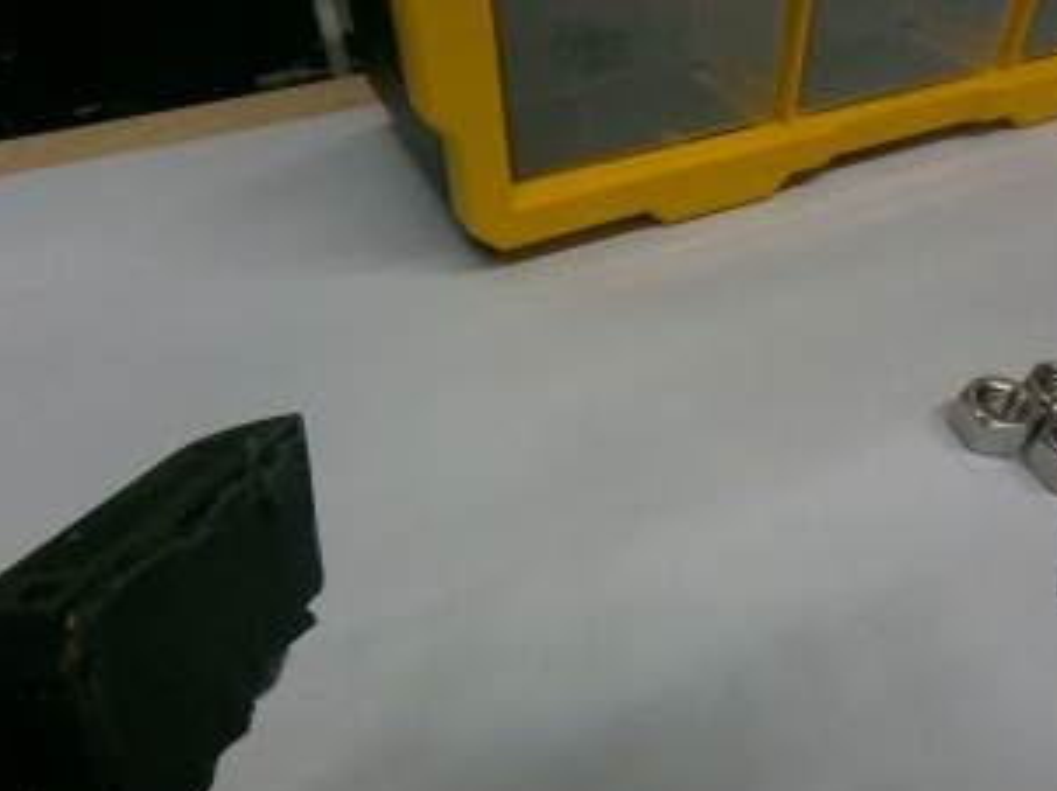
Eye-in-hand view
What is the distance between the camera and the steel nut at <999, 411>?
Answer: Roughly 21.2 centimeters
Grasp planning: width of the steel nut at <999, 411>?
Answer: Roughly 2.1 centimeters
